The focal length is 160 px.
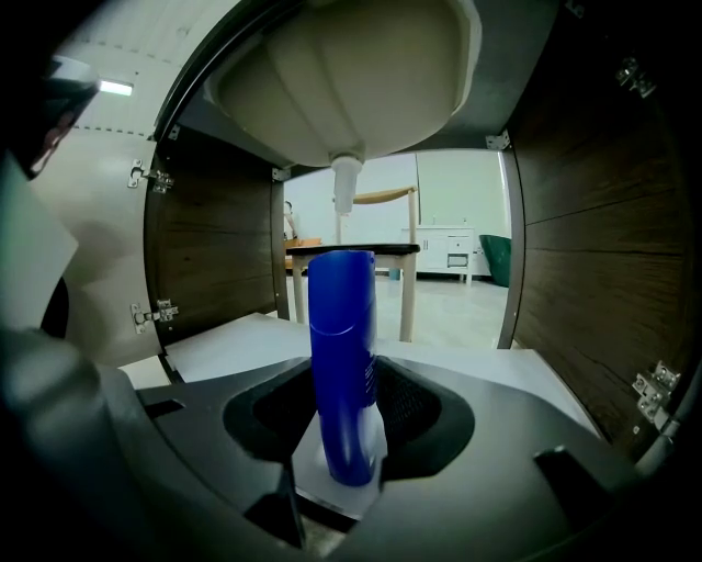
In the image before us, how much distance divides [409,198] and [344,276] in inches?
26.91

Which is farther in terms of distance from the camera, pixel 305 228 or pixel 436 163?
pixel 305 228

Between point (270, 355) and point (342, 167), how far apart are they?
0.36 metres

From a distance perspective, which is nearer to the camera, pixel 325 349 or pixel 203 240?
pixel 325 349

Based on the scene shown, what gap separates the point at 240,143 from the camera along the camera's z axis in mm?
343

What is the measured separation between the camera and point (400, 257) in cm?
36.0

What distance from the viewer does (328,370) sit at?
0.08 meters

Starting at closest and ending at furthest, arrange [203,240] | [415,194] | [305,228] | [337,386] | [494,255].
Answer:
1. [337,386]
2. [203,240]
3. [415,194]
4. [494,255]
5. [305,228]

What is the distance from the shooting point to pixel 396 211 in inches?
106.93

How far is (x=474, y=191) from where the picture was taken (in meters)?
2.16

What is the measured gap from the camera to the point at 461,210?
2.30 meters

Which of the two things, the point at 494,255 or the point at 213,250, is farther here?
the point at 494,255

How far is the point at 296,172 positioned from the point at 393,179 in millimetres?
2720

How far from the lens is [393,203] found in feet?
8.92

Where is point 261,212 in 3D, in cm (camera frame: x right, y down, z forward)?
(-29.3, -21.6, 48.1)

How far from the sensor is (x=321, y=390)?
0.272 ft

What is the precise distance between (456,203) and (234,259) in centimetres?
304.9

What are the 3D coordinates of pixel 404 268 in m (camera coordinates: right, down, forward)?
(0.122, -0.023, 0.369)

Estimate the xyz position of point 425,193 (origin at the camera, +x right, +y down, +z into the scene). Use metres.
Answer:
(1.253, -1.439, 2.489)

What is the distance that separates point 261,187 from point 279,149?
251 millimetres

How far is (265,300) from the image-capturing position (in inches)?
20.48

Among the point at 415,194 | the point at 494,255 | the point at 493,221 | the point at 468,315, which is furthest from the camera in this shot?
the point at 493,221

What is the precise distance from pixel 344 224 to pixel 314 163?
2526 millimetres
